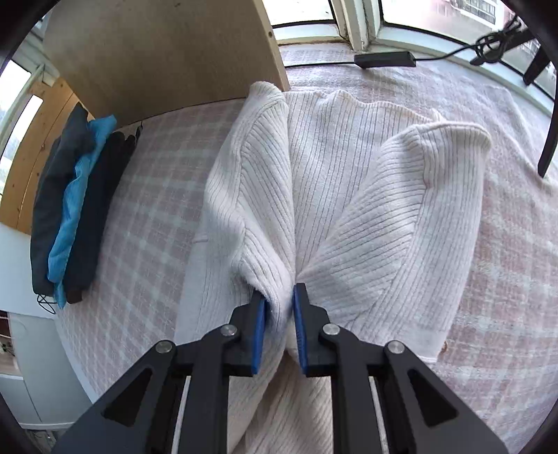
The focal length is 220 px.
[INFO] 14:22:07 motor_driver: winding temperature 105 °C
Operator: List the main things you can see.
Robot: Gripper fingers, white garment, checked cloth, dark and blue folded fabric, wooden board, black cable
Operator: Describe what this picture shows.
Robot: A black two-fingered gripper is over a white ribbed garment lying on a pale checked cloth, with dark and blue folded fabric off to the left.
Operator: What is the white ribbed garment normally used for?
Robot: Wearing on the upper body
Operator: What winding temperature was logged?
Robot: 105 °C
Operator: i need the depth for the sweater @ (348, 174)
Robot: 15.6 cm
